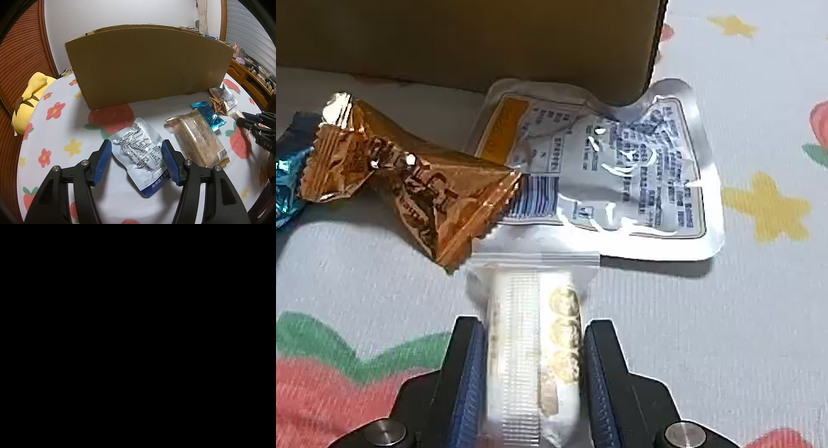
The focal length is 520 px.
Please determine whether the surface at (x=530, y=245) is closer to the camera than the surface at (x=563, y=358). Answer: No
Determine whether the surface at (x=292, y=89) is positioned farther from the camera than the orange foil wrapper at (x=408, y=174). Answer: Yes
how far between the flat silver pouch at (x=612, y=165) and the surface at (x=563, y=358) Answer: About 0.062 metres
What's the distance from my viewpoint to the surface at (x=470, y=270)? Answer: About 0.143 metres
